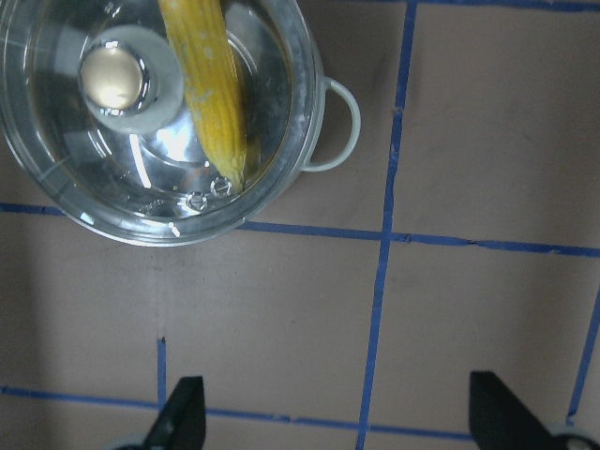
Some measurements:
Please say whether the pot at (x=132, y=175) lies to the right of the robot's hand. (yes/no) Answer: no
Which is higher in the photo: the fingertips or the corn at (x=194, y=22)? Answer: The corn at (x=194, y=22) is higher in the photo.
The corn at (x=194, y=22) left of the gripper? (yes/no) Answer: yes
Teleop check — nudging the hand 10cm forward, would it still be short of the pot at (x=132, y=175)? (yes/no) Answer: yes
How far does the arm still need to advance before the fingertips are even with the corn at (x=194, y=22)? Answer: 0.193m or so.
